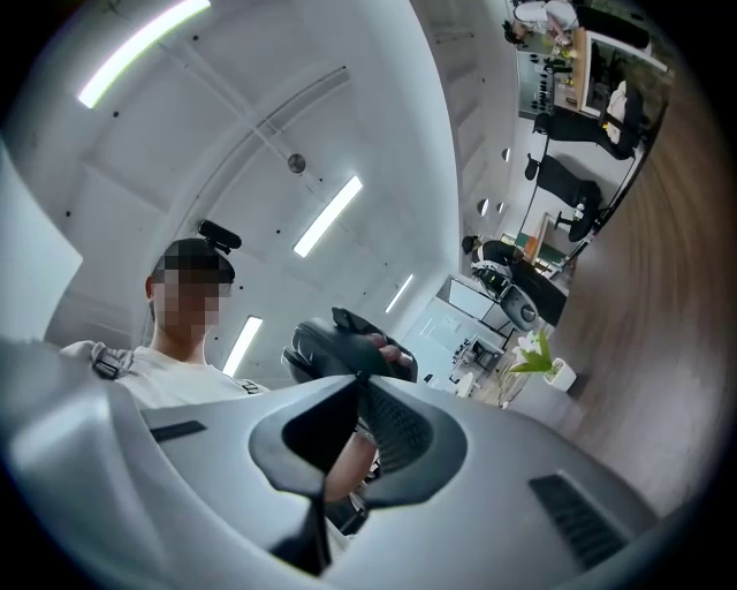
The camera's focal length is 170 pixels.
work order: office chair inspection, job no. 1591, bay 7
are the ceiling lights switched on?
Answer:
yes, they're lit
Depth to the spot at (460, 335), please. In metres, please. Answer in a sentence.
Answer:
Looking through the camera, the spot at (460, 335) is about 4.38 meters away.
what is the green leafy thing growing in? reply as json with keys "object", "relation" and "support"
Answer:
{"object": "plant", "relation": "in", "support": "white pot"}
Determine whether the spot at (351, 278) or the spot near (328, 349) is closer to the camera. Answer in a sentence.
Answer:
Of the spot at (351, 278) and the spot near (328, 349), the lower depth value goes to the spot near (328, 349).
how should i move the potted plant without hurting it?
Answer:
grip it by the pot rather than the leaves, and keep it upright so the soil doesn't spill.
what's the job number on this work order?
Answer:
job no. 1591
